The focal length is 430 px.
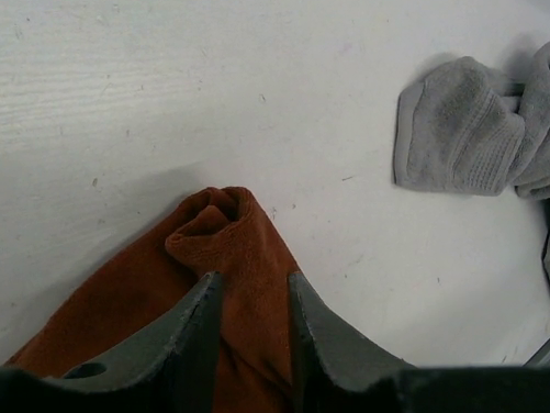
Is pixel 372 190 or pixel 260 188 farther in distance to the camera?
pixel 372 190

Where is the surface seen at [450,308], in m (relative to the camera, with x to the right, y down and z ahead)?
(0.156, 0.090, 0.375)

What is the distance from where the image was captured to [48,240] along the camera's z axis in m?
0.18

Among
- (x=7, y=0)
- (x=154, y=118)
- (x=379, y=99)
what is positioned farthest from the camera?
(x=379, y=99)

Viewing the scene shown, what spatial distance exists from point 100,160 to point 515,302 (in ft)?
1.44

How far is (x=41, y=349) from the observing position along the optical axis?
0.18 m

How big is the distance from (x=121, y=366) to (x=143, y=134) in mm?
149

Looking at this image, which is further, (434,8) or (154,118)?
(434,8)

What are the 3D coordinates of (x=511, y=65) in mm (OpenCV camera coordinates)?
(224, -134, 399)

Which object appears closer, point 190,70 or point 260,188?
point 190,70

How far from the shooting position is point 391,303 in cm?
32.5

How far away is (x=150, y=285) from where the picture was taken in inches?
7.80

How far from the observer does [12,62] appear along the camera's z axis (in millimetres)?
170

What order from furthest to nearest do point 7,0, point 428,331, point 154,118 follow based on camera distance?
point 428,331
point 154,118
point 7,0

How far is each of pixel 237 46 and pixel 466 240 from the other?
0.27 m

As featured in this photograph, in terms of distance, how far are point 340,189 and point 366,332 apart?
0.11 metres

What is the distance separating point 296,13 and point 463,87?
14.3cm

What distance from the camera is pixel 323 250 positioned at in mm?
278

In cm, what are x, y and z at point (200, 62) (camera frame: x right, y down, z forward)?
(-3.8, -7.3, 21.7)

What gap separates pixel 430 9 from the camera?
322 mm

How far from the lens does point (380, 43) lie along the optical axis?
0.961ft

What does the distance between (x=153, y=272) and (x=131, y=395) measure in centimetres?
15.2

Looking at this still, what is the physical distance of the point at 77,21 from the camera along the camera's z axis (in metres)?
0.18
